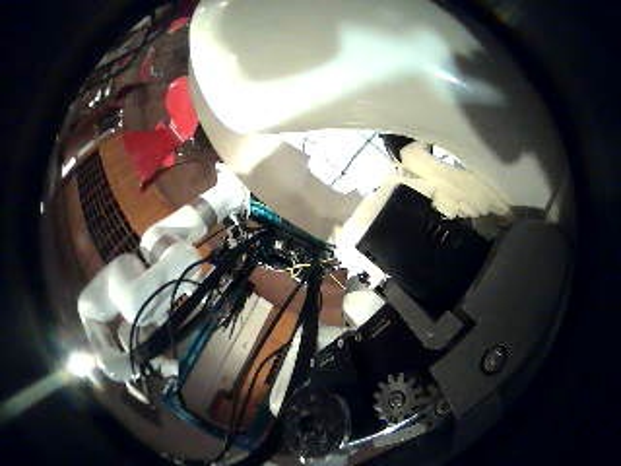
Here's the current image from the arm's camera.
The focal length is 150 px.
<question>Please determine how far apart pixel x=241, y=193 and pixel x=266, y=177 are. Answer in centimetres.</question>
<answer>Just about 17.0cm.</answer>
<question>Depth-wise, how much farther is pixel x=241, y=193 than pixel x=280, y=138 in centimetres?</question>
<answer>by 18.1cm</answer>
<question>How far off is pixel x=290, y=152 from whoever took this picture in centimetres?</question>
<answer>Maybe 24.4cm.</answer>
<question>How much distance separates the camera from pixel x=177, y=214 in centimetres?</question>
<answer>The depth is 27.1cm.</answer>
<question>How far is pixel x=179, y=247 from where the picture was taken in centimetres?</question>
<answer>21.9cm, roughly.</answer>
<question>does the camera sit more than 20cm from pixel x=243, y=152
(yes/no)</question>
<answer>Yes.</answer>
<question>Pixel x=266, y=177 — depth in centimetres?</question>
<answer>I'd estimate 28.9cm.</answer>
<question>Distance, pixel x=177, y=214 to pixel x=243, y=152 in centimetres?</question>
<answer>Somewhere around 21.1cm.</answer>
